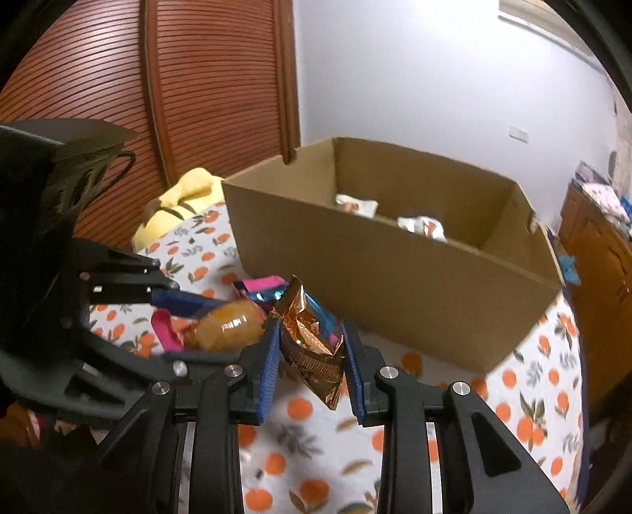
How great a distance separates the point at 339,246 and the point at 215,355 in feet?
0.38

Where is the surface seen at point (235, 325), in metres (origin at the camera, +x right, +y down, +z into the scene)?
(-0.042, 0.036, 0.131)

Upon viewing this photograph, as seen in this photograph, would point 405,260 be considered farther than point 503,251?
No

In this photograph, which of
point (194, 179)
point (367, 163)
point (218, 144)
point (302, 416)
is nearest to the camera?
point (302, 416)

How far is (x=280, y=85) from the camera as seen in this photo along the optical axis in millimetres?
1000

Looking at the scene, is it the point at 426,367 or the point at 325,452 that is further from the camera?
the point at 426,367

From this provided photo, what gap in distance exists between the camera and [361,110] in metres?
1.75

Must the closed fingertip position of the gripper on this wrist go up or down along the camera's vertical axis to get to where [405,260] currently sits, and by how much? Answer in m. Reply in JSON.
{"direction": "up", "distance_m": 0.038}

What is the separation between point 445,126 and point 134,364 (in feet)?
6.91

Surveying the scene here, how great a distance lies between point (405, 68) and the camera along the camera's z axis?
1.33 metres

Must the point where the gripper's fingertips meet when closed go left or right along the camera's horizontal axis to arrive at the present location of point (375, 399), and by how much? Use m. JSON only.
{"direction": "right", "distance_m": 0.020}

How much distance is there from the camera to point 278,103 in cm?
105.9

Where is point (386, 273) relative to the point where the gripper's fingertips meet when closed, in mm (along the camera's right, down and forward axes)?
(55, -29, 42)

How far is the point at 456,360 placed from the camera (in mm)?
181

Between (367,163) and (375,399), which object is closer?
(375,399)

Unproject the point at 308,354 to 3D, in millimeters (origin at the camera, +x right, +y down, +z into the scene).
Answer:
(0, 41, 103)

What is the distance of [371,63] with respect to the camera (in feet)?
4.68

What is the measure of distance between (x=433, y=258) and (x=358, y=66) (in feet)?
6.97

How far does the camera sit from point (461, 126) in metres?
1.40

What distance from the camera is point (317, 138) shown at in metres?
2.13

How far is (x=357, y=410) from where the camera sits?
2.70 inches

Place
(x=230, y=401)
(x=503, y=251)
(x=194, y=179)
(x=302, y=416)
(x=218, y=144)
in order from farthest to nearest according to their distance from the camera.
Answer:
(x=218, y=144)
(x=194, y=179)
(x=503, y=251)
(x=302, y=416)
(x=230, y=401)

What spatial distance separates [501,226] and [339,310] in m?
0.25

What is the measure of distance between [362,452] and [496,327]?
0.14 m

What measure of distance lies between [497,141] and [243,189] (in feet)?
6.70

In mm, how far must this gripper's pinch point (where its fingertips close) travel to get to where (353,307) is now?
98

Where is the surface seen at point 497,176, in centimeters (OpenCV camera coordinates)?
(26.2, -12.0, 24.9)
